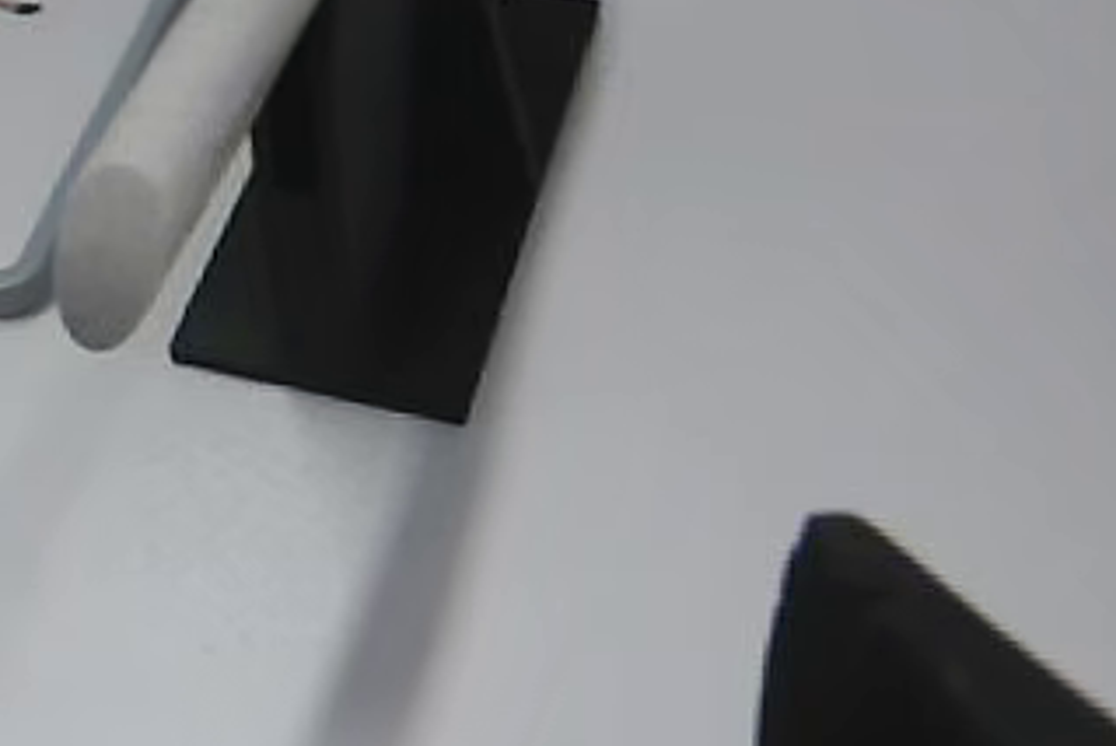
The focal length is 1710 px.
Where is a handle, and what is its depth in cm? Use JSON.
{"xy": [138, 197], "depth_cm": 26.9}
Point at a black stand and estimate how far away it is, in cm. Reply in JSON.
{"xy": [362, 267], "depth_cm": 40.6}
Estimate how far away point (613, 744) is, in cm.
36.4
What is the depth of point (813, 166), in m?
0.465
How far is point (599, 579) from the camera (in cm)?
38.9
